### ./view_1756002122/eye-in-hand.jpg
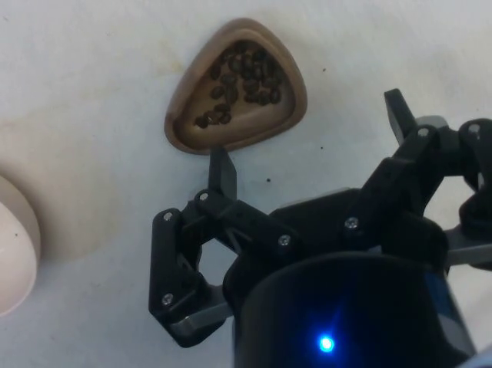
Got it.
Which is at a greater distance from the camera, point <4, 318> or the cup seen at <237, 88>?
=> Point <4, 318>
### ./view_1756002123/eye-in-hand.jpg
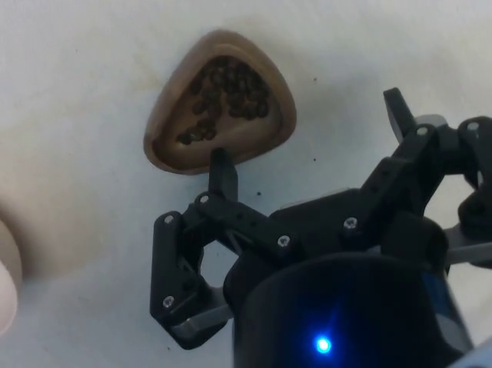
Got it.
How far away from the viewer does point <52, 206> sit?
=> ~32.3 cm
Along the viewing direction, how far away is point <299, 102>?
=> ~29.0 cm
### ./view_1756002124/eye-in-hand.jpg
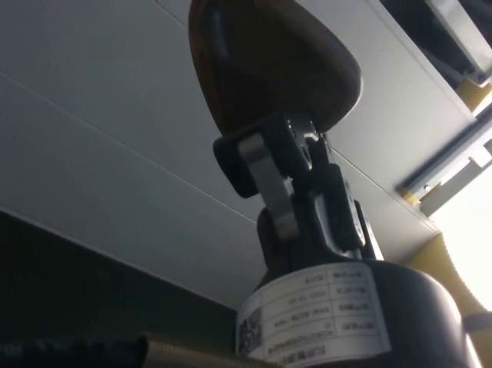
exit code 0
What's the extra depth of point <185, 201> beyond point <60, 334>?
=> ~27.3 cm
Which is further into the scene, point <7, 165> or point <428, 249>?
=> Point <428, 249>
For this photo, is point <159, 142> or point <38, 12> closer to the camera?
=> Point <38, 12>
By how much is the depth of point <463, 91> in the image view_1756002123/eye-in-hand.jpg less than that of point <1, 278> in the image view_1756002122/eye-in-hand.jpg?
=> 5.9 cm
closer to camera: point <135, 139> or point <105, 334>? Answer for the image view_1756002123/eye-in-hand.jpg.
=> Point <135, 139>
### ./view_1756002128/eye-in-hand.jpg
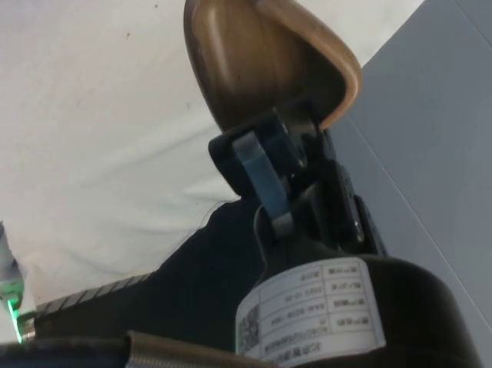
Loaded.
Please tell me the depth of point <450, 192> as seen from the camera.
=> ~120.6 cm
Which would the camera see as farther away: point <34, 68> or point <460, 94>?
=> Point <460, 94>
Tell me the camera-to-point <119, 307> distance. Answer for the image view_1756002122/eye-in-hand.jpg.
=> ~39.7 cm
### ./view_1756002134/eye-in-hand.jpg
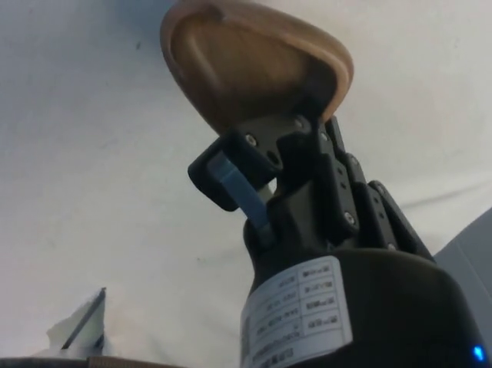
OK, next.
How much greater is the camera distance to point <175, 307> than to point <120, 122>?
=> ~26.1 cm
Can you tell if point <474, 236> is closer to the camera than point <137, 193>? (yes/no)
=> No
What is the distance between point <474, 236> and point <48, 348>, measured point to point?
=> ~102.6 cm
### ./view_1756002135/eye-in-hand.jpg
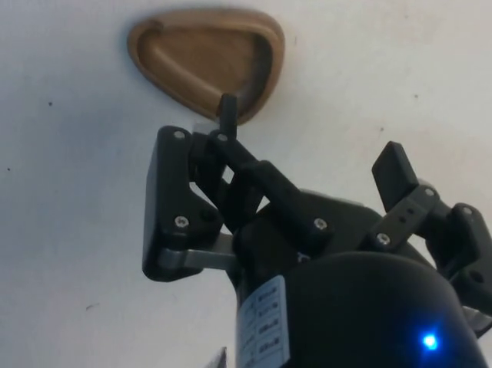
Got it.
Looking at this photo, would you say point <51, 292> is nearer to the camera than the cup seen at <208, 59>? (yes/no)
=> No
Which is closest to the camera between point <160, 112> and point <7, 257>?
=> Point <160, 112>
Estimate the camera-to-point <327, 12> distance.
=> ~30.3 cm
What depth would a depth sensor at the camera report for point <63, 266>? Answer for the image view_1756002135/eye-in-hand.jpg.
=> ~41.9 cm
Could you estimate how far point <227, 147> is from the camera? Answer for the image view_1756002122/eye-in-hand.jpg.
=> ~32.2 cm
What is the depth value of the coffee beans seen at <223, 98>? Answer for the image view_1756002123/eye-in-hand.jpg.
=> ~28.3 cm
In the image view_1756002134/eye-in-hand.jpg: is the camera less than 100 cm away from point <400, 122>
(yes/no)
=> Yes
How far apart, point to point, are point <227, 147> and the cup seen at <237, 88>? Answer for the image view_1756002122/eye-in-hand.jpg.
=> ~4.1 cm
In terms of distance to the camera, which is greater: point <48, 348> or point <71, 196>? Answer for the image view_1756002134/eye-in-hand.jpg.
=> Point <48, 348>
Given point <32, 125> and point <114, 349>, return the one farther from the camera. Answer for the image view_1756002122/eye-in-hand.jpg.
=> Point <114, 349>
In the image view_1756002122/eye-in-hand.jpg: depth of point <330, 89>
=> ~31.5 cm
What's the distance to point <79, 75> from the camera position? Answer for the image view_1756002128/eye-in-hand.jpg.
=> ~40.0 cm
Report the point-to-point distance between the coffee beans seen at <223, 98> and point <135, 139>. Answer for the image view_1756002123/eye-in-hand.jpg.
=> ~6.3 cm
